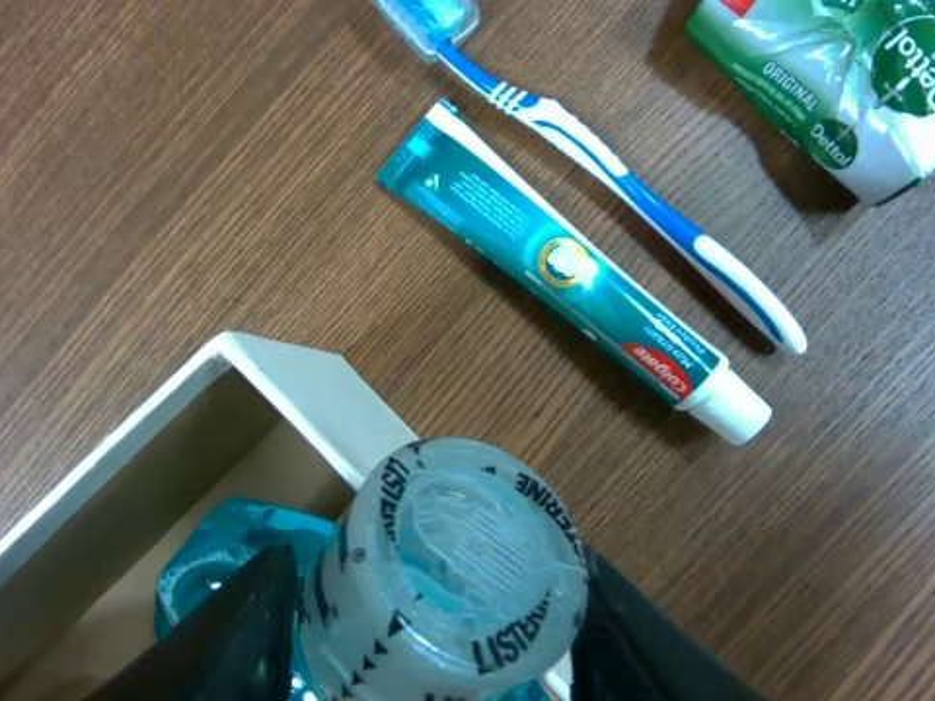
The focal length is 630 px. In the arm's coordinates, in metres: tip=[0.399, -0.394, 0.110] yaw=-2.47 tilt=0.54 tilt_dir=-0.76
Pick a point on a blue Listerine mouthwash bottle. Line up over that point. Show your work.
Blue Listerine mouthwash bottle: at (441, 604)
Where the gripper would land: (429, 575)
Gap right in the image ≈ 0.004 m
Gap up in the image ≈ 0.003 m
Image right, in the arm's axes = (cos(yaw), sin(yaw)) = (cos(-2.47), sin(-2.47)) = (-0.783, -0.622)
Image up, in the arm's axes = (-sin(yaw), cos(yaw)) = (0.622, -0.783)
Move = gap right × image right + gap up × image up = 0.004 × (-0.783, -0.622) + 0.003 × (0.622, -0.783) = (-0.001, -0.005) m
Target = tip + move = (0.399, -0.394) + (-0.001, -0.005) = (0.398, -0.399) m
Length of the move = √((-0.001)² + (-0.005)²) = 0.005 m
Lined up already (within 0.02 m)? 0.005 < 0.02, so yes
